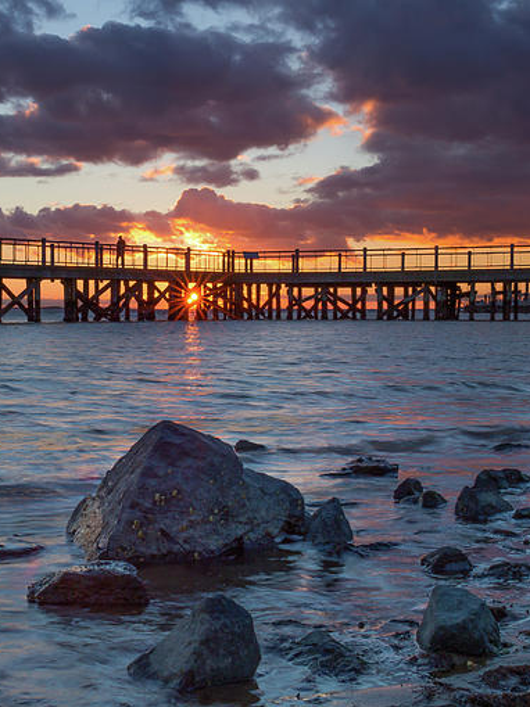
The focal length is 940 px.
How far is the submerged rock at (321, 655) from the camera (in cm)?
372.7
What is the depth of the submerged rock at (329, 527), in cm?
575.8
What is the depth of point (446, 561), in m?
5.105
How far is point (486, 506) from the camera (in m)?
6.457
